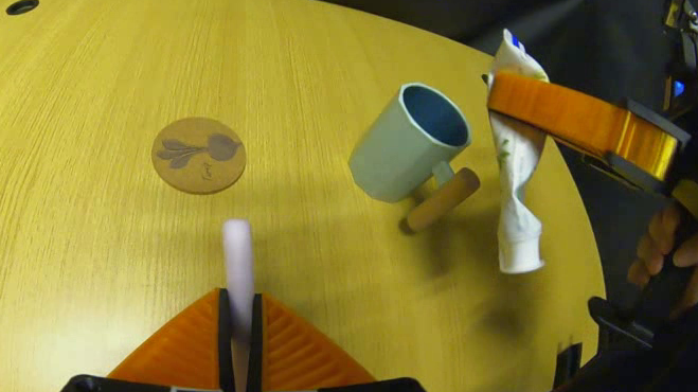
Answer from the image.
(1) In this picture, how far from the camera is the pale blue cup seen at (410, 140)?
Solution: Approximately 242 mm.
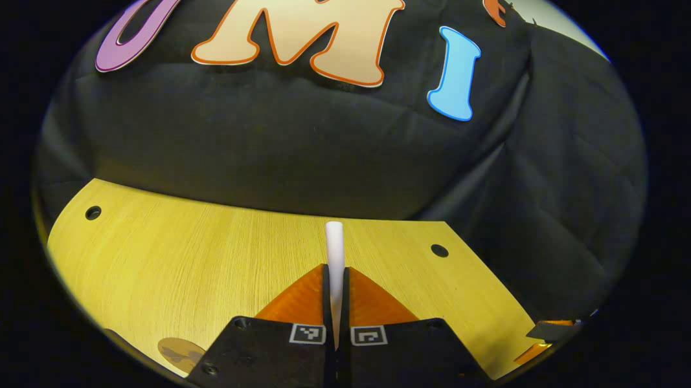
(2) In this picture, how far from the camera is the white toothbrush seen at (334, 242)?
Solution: Approximately 140 mm.
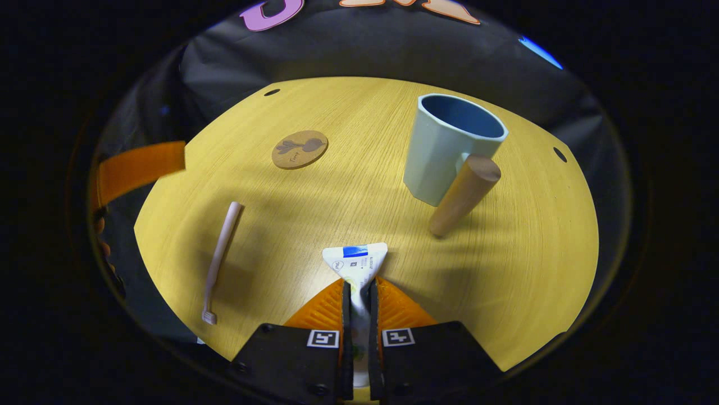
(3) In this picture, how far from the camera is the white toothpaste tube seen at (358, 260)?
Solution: Approximately 135 mm.
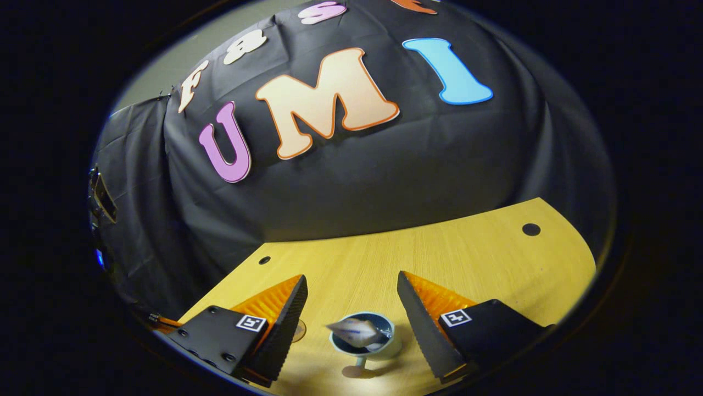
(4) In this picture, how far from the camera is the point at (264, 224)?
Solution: Approximately 631 mm.
